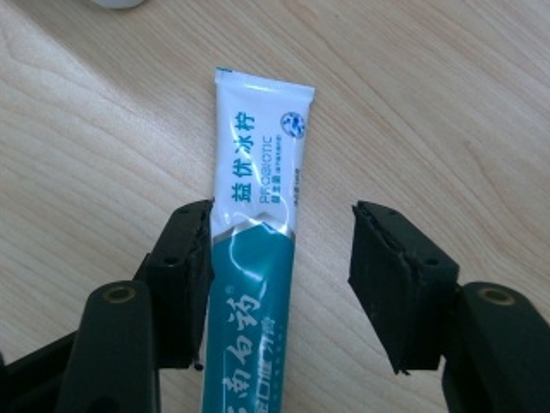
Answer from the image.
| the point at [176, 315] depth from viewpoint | 7.0 centimeters |
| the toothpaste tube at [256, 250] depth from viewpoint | 14.8 centimeters |
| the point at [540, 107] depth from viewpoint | 20.0 centimeters |
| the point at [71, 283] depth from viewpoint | 15.2 centimeters |
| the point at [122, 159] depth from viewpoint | 16.2 centimeters |
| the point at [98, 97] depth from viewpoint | 16.3 centimeters |
